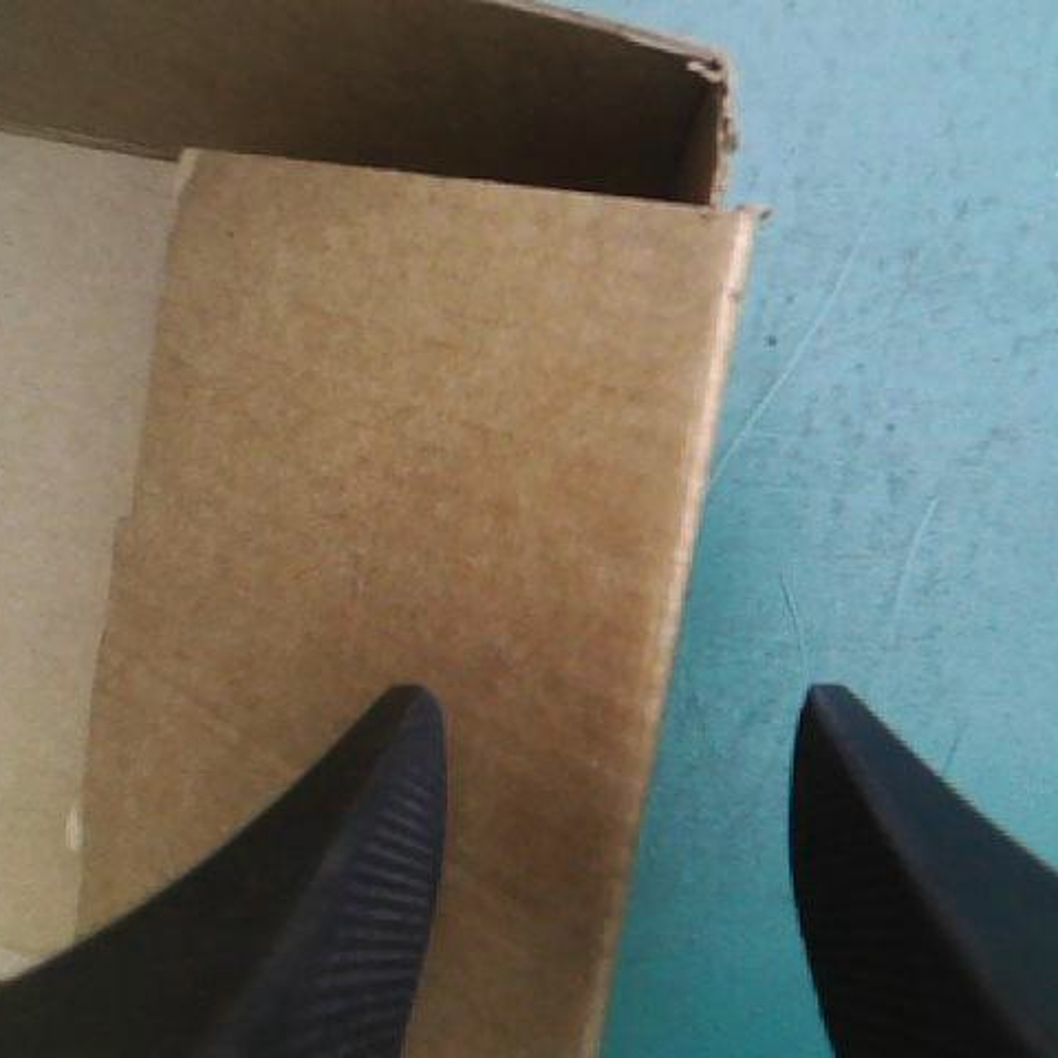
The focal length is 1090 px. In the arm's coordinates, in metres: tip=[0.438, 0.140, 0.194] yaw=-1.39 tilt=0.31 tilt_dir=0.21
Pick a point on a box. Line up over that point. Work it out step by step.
Box: pixel (318, 314)
Spot straight below the gripper: (613, 763)
Gap right in the image: about -0.042 m
Gap up in the image: about 0.052 m
Image right, in the arm's axes = (cos(yaw), sin(yaw)) = (cos(-1.39), sin(-1.39)) = (0.180, -0.984)
Image up, in the arm's axes = (-sin(yaw), cos(yaw)) = (0.984, 0.180)
Move = gap right * image right + gap up * image up = -0.042 * (0.180, -0.984) + 0.052 * (0.984, 0.180) = (0.044, 0.051) m
Goal = tip + move = (0.438, 0.140) + (0.044, 0.051) = (0.482, 0.191) m
Distance to move = sqrt(0.044^2 + 0.051^2) = 0.067 m
Lined up to begin with (within 0.02 m)? 0.067 >= 0.02, so no
